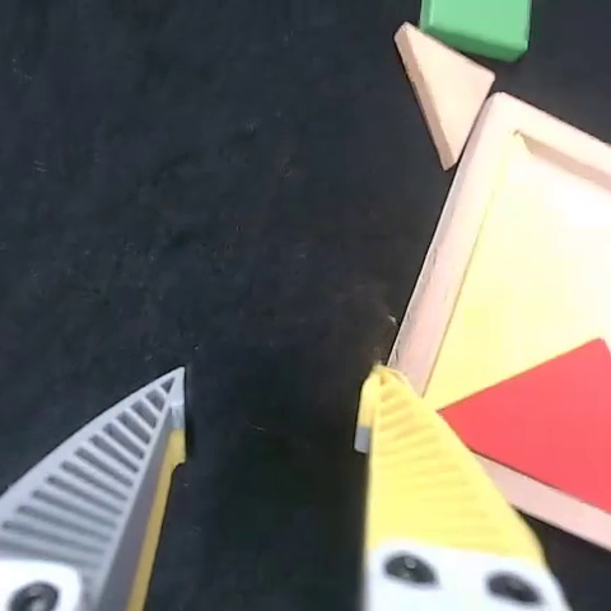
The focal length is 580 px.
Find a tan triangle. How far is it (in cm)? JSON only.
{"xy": [453, 85], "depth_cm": 18.7}
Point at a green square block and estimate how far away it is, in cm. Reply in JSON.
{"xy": [489, 28], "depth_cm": 19.0}
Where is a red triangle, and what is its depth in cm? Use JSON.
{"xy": [560, 423], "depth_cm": 17.5}
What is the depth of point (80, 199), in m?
0.168
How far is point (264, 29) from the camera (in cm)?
18.6
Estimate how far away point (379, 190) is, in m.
0.183
